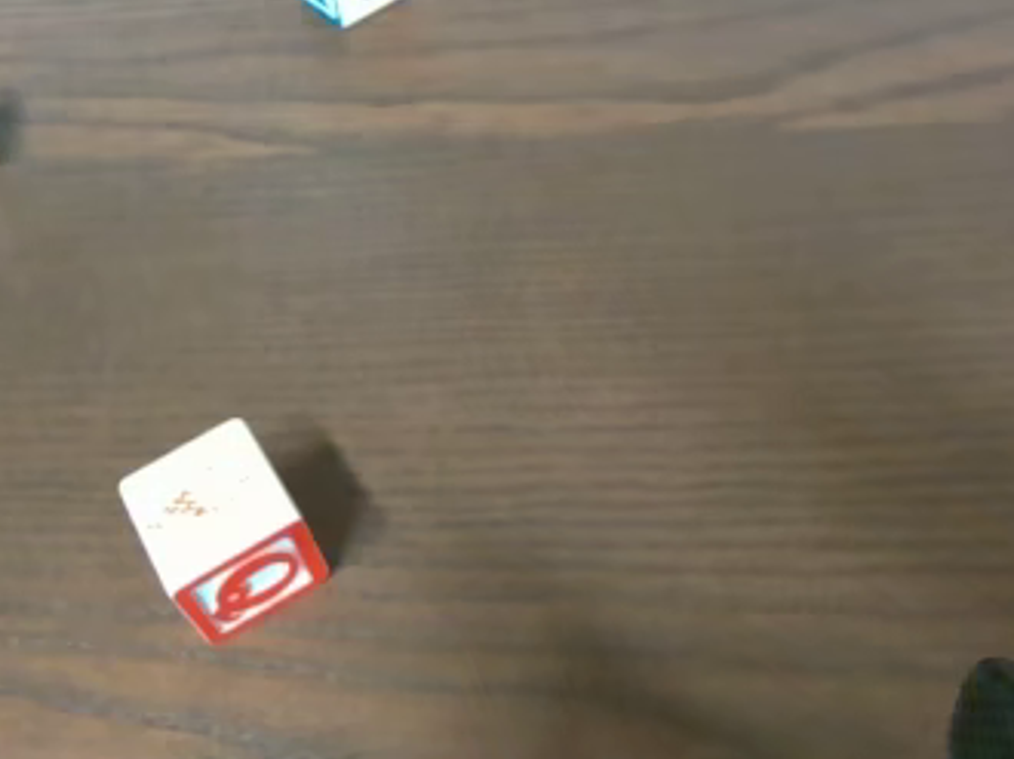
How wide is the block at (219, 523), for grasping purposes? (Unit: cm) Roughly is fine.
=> Looks like 3 centimeters.
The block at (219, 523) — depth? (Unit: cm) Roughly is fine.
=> Roughly 20 centimeters.
